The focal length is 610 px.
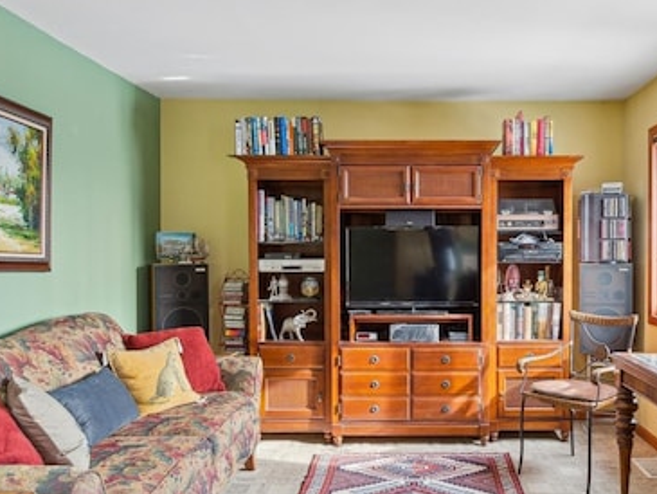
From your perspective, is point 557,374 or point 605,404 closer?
point 605,404

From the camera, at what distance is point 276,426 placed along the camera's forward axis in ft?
14.2

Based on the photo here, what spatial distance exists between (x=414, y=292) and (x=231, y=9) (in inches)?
85.6

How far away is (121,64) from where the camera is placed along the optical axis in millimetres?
4151

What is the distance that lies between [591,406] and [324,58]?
2.60 metres

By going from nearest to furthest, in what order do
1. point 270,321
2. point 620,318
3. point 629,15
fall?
point 629,15 → point 620,318 → point 270,321

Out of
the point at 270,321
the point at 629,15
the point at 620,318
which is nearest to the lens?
the point at 629,15

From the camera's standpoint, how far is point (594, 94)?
4406 millimetres

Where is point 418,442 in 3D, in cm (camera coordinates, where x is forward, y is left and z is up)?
(412, -63, -135)

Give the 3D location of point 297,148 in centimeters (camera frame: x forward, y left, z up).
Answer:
(436, 20, 69)

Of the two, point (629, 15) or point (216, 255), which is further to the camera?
point (216, 255)

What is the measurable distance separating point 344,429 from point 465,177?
191 cm

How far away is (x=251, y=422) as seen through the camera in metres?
3.55

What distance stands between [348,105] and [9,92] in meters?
2.30

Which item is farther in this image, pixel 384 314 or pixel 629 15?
pixel 384 314

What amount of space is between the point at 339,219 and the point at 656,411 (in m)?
2.51

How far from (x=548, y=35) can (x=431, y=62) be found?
785mm

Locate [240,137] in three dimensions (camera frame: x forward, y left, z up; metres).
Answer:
(4.36, 0.59, 0.75)

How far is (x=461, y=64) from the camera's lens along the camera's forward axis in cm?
382

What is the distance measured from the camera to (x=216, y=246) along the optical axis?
16.2 feet

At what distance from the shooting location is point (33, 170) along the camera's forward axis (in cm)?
347

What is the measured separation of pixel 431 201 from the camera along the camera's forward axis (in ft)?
13.5

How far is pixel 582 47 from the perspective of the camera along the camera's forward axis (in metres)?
3.43
